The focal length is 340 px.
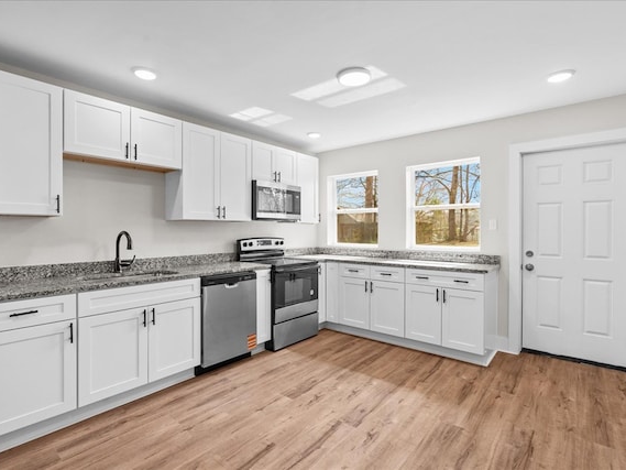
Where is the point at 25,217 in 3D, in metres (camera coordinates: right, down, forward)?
(-2.13, -0.13, 2.43)

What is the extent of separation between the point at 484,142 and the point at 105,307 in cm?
394

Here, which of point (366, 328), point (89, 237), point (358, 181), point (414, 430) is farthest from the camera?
point (358, 181)

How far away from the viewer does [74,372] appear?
2121 millimetres

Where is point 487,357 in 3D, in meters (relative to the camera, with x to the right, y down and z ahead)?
(1.72, 1.20, 3.40)

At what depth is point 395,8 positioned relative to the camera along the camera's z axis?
1831 millimetres

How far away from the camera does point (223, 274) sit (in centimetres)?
306

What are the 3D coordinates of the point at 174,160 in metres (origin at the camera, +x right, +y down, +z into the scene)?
(-1.27, -0.68, 3.05)

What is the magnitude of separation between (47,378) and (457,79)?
354 centimetres

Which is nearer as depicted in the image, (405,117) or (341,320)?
(405,117)

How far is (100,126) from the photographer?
2549 millimetres

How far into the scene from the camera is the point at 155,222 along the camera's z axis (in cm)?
325

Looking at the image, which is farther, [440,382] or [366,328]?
[366,328]

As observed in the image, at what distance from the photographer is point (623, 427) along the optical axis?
7.38ft

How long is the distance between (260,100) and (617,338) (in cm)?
391

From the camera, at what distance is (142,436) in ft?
6.81

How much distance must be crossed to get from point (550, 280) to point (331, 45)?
3.09m

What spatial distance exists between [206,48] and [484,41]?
1782mm

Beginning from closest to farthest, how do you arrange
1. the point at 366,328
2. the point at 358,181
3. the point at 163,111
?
the point at 163,111, the point at 366,328, the point at 358,181

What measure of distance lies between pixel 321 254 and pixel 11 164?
3661 mm

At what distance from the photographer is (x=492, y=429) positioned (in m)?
2.22

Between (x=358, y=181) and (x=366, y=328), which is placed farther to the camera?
(x=358, y=181)

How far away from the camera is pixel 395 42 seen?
84.9 inches
